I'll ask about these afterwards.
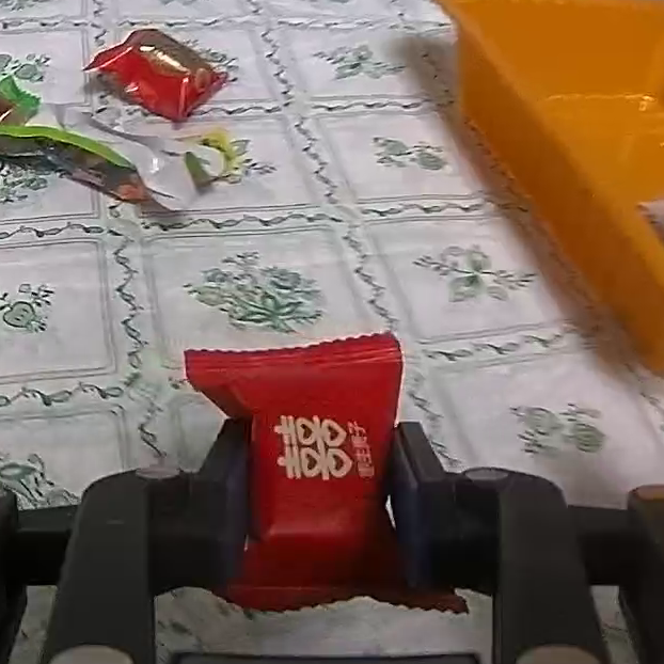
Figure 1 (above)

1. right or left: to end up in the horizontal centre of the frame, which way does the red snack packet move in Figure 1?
Right.
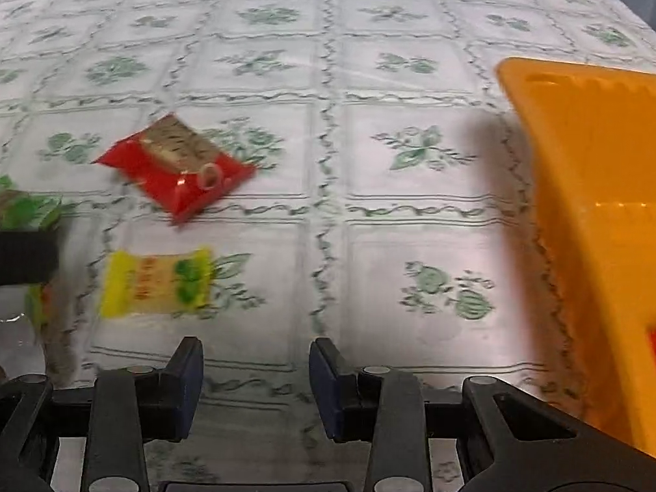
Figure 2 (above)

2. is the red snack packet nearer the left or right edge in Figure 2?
Left.
